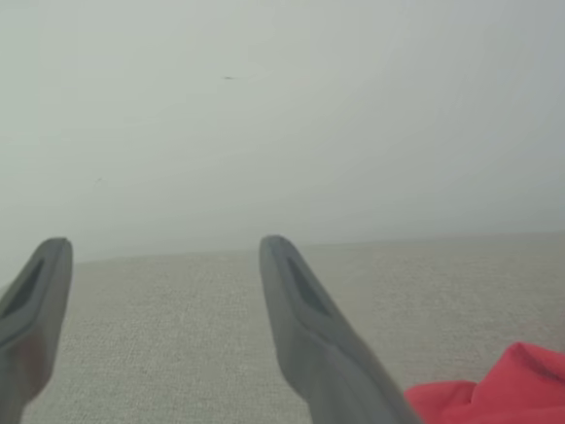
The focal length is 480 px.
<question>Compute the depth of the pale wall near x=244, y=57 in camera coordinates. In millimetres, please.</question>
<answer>594 millimetres</answer>
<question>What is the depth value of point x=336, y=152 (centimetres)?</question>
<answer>64 centimetres</answer>
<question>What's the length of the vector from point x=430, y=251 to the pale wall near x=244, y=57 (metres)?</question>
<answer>0.31 metres</answer>
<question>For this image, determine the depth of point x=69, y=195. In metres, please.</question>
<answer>0.67 metres</answer>
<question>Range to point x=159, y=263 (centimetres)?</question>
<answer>51 centimetres</answer>
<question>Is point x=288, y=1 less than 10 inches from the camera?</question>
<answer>no</answer>
